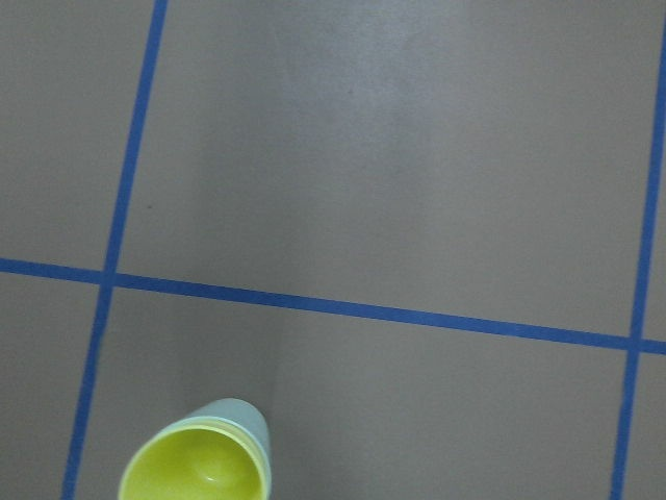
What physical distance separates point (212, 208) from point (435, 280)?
0.18 metres

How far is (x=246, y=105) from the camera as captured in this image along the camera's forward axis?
367 millimetres

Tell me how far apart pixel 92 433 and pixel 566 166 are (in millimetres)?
411

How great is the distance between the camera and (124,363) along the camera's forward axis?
1.160 feet

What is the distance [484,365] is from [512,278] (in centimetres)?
6.9

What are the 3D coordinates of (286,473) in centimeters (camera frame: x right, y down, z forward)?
(-3.4, 16.6, 35.4)

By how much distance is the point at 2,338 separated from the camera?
1.153ft

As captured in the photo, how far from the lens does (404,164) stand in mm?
369

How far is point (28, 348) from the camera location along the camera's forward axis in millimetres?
352

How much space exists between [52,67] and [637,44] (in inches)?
17.94

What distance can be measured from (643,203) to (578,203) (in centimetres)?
5.3

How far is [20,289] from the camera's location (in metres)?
0.35

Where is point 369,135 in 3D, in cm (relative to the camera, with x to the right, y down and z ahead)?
(2.8, -8.6, 36.9)

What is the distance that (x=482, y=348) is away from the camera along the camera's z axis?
364 millimetres

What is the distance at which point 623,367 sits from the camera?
1.206ft

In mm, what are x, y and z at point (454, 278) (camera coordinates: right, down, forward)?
(92, 23, 366)

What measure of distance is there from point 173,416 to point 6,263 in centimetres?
16.7

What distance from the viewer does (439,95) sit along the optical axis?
1.222ft
